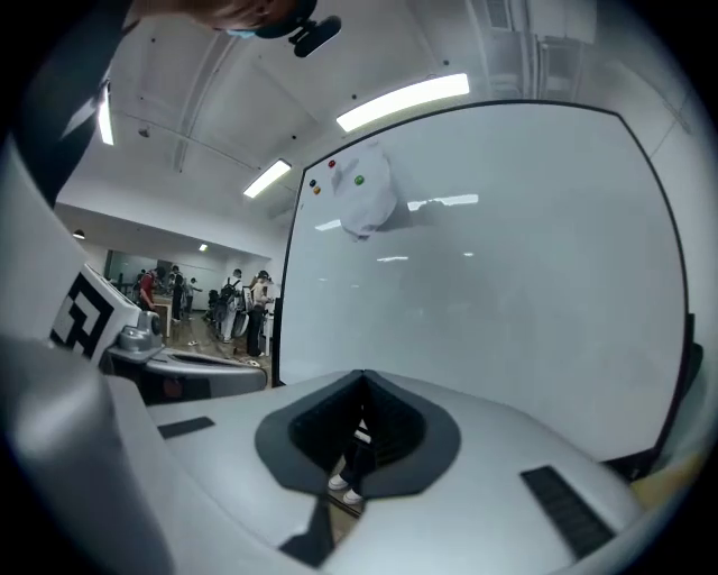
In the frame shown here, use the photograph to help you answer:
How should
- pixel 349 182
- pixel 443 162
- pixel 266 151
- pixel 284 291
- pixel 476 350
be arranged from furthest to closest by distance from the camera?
pixel 266 151 > pixel 284 291 > pixel 349 182 > pixel 443 162 > pixel 476 350

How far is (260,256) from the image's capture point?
3834mm

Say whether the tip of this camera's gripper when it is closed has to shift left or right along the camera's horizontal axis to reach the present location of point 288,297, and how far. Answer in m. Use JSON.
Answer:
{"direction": "left", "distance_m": 0.254}

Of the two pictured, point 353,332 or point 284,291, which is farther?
point 284,291

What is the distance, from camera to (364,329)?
0.39 m

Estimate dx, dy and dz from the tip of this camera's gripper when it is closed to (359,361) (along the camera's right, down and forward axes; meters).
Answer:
(0.000, 0.124, 0.283)

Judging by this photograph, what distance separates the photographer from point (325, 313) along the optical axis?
0.47 meters

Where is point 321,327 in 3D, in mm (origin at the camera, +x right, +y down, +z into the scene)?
(-117, 113, 469)

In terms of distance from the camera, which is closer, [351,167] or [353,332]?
[353,332]

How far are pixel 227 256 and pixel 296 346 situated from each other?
547.7 centimetres

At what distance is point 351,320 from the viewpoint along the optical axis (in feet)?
1.36

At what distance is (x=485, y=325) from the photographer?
26.0cm

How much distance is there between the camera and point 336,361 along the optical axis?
1.400 ft

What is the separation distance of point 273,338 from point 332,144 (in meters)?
2.61

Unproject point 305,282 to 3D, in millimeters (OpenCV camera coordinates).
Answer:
(-183, -17, 529)

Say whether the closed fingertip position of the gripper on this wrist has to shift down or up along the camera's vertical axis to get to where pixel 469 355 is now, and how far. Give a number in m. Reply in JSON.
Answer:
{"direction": "down", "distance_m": 0.070}

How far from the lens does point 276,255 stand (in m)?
4.06

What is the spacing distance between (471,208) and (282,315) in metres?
0.65

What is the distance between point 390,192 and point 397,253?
0.456 ft

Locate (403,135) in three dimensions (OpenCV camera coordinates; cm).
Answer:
(12.0, -44.9, 39.3)

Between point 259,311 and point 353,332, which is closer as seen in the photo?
point 353,332

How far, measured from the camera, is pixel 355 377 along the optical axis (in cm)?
9.8

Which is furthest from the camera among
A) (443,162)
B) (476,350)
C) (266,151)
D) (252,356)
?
(252,356)

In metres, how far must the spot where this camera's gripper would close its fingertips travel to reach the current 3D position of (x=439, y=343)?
0.25

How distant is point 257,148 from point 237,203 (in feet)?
5.18

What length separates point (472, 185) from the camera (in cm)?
29.0

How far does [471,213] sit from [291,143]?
2.88 m
